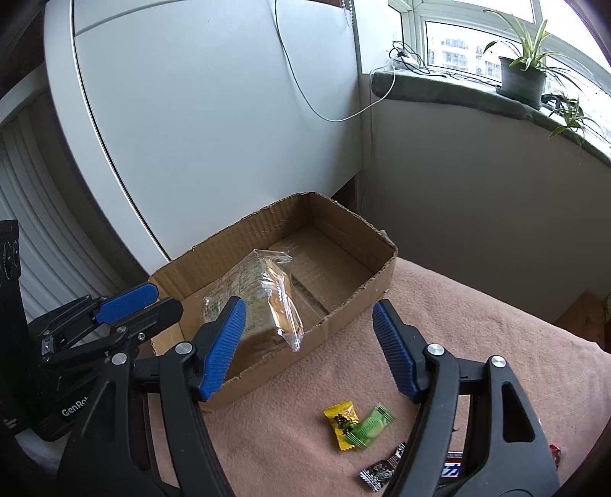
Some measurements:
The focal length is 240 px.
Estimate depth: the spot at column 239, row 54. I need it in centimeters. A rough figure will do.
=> around 26 cm
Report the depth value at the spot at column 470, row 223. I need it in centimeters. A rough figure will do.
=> around 58 cm
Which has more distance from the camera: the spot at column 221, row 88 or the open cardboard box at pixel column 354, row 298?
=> the spot at column 221, row 88
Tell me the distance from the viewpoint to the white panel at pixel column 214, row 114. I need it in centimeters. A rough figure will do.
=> around 29 cm
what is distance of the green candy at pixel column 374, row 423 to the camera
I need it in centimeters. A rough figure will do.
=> around 16 cm
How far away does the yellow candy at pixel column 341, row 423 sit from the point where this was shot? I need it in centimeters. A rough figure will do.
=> around 16 cm
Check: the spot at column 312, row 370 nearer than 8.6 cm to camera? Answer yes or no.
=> no
